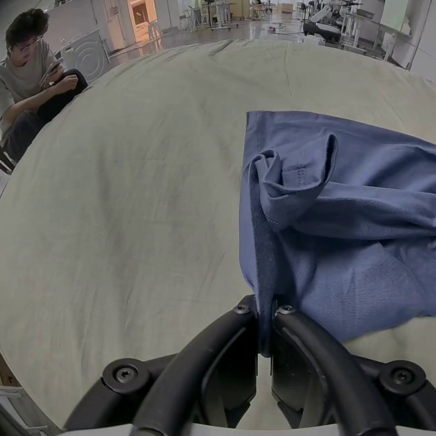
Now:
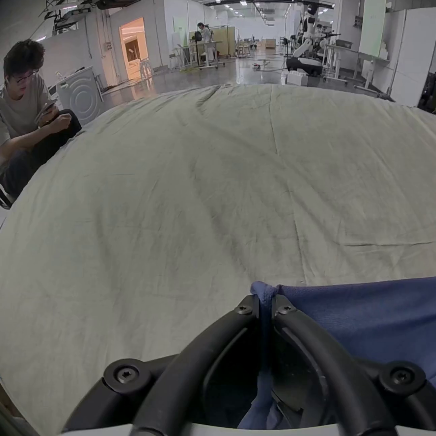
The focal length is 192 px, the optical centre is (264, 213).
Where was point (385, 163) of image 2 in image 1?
[402, 120]
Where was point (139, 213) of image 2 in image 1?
[144, 146]
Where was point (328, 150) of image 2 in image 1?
[344, 99]
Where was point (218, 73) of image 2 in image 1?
[231, 34]
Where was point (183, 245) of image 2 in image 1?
[188, 172]
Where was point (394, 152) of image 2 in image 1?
[411, 113]
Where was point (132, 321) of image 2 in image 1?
[125, 251]
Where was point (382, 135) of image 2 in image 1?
[400, 97]
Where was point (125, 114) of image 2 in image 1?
[134, 67]
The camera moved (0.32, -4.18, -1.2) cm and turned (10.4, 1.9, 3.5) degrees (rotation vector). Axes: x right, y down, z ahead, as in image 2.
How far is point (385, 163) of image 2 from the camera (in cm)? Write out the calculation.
Match in image 1: (402, 120)
Lens distortion: too large to triangulate
Depth by eye ≈ 34.4 cm
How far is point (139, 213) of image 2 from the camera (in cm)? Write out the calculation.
Match in image 1: (144, 146)
Lens distortion: too large to triangulate
Depth by eye ≈ 24.3 cm
